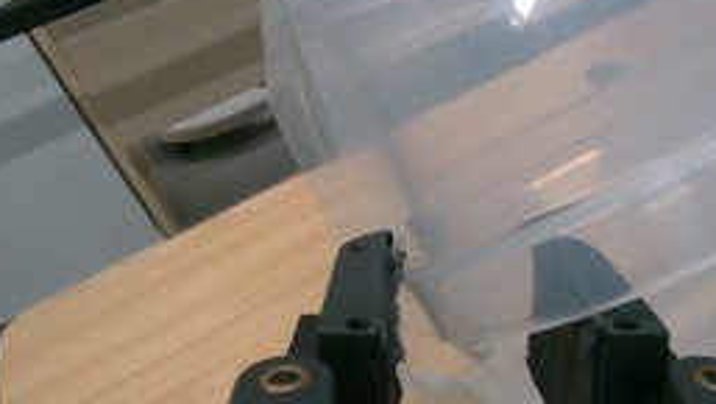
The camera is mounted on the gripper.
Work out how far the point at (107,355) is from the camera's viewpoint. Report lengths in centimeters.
42.2 cm
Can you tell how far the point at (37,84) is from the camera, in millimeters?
1265 mm
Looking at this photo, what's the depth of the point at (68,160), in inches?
52.9 in
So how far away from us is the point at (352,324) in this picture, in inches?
3.2 in
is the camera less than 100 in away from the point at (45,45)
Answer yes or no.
yes
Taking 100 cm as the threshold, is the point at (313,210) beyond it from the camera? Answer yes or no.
no
